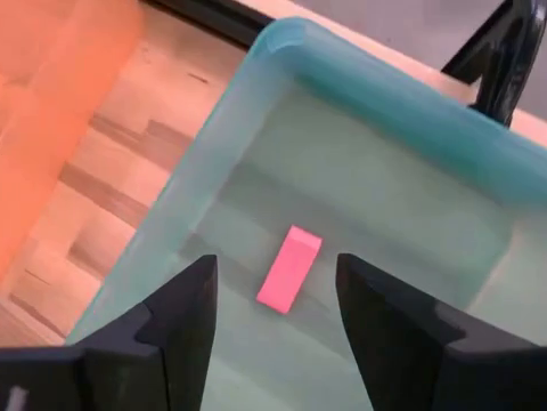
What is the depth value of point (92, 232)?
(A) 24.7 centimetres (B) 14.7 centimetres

(A) 24.7 centimetres

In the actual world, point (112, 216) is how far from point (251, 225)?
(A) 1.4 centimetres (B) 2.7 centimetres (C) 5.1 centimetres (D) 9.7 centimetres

(D) 9.7 centimetres

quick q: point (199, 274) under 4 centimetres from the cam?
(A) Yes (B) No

(B) No

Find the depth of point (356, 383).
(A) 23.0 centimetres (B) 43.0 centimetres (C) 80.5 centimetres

(A) 23.0 centimetres

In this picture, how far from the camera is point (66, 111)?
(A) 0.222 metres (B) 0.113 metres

(A) 0.222 metres

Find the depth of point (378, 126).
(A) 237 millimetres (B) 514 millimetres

(A) 237 millimetres

